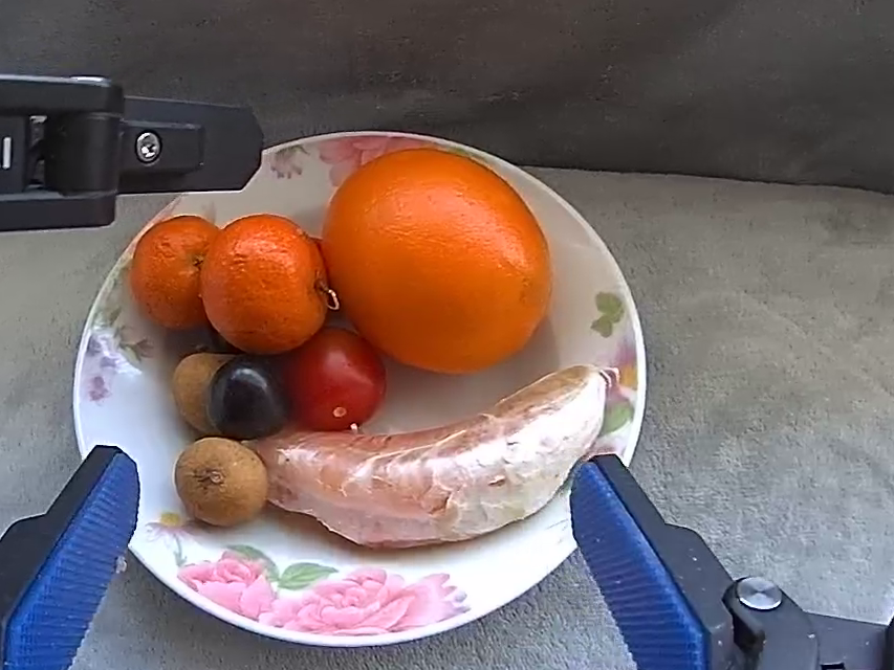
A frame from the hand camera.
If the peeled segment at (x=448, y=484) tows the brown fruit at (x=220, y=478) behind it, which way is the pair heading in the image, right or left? Right.
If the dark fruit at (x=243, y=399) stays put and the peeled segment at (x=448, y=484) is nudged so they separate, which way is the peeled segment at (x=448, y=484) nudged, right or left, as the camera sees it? Right.
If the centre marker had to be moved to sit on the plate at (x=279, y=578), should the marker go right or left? Left.
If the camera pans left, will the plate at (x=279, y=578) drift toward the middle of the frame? Yes.
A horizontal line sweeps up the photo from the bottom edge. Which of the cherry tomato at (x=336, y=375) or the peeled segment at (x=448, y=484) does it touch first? The peeled segment.
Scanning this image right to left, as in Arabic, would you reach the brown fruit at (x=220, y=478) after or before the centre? After.
